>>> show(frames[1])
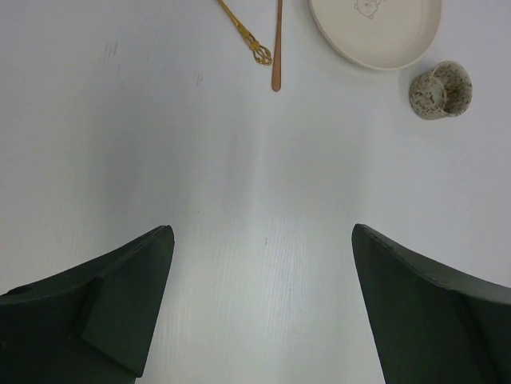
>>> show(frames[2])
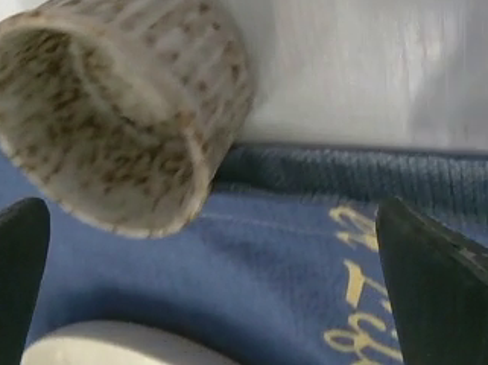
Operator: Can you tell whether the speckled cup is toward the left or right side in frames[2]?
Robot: left
